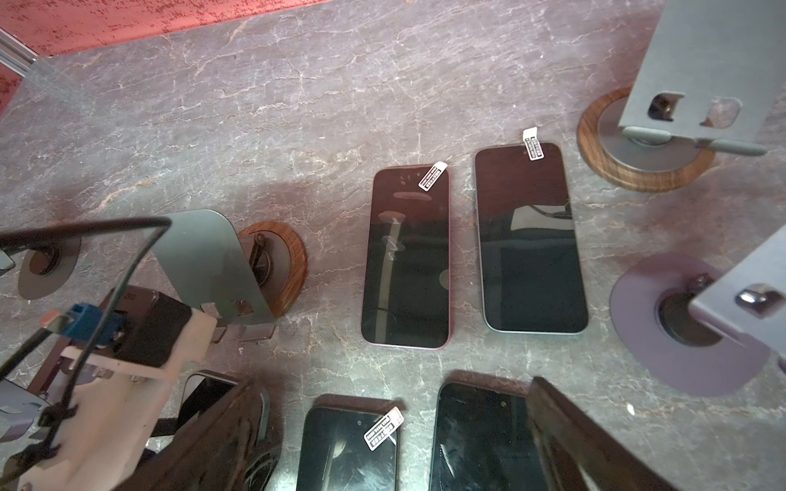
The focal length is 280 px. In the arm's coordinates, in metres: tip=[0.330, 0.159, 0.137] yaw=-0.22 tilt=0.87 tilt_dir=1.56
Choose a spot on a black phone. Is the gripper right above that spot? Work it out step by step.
Black phone: at (339, 464)
Spot straight below the gripper: (425, 373)
Error right in the image ≈ -0.063 m
Error up in the image ≈ -0.055 m
Image right, in the arm's axes = (cos(yaw), sin(yaw)) = (cos(-0.22), sin(-0.22)) = (0.976, -0.218)
Image up, in the arm's axes = (-sin(yaw), cos(yaw)) = (0.218, 0.976)
Move = error right × image right + error up × image up = -0.063 × (0.976, -0.218) + (-0.055) × (0.218, 0.976) = (-0.073, -0.040) m
Goal = tip + move = (0.330, 0.159) + (-0.073, -0.040) = (0.257, 0.119) m
Distance to move = √((-0.073)² + (-0.040)²) = 0.083 m
Lined up (within 0.02 m)? 0.083 ≥ 0.02, so no
